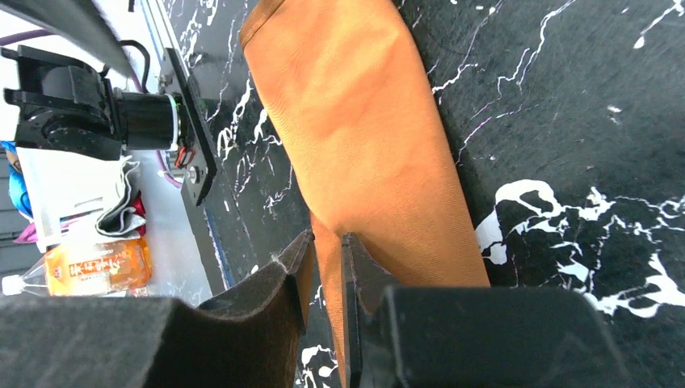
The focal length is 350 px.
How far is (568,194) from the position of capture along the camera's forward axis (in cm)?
11.2

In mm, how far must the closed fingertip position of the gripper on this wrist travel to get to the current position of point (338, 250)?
27

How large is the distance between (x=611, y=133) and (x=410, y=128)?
0.066m

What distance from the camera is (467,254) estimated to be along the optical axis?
132 mm

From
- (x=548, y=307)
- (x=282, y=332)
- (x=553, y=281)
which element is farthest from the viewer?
(x=553, y=281)

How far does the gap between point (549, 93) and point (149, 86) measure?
1.750 feet

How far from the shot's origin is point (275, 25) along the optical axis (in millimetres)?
180

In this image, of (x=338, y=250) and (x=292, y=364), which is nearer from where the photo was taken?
(x=292, y=364)

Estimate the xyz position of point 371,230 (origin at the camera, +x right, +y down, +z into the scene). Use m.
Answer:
(0.013, 0.014, 0.152)

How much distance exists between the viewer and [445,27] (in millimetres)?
140

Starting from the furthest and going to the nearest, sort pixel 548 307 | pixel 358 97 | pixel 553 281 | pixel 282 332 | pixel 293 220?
pixel 293 220 > pixel 358 97 > pixel 553 281 > pixel 282 332 > pixel 548 307

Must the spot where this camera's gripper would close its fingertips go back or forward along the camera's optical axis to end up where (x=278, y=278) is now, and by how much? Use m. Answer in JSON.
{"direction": "back", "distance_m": 0.058}

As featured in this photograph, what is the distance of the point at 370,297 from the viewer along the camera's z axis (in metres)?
0.076

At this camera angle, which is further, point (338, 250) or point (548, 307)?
point (338, 250)

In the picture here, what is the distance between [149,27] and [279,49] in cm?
42.7

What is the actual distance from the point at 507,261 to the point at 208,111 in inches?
12.20

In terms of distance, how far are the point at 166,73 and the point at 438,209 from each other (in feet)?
1.376

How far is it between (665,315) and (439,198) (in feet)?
0.239

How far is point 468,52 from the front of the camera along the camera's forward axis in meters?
0.133

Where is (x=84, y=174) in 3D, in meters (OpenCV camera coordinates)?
(-0.474, -0.043, 0.635)

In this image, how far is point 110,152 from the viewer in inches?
13.75

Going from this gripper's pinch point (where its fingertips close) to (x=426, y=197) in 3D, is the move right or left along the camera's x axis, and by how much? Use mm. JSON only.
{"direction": "right", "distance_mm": 41}

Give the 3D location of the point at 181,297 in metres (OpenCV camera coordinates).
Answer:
(-0.230, 0.141, 0.496)

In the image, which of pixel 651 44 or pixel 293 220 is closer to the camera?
pixel 651 44

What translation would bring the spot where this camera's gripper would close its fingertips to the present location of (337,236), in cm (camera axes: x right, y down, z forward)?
(0.5, 0.1, 1.9)

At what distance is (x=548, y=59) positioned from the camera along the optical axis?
0.369 ft

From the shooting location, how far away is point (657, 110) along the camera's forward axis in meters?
0.094
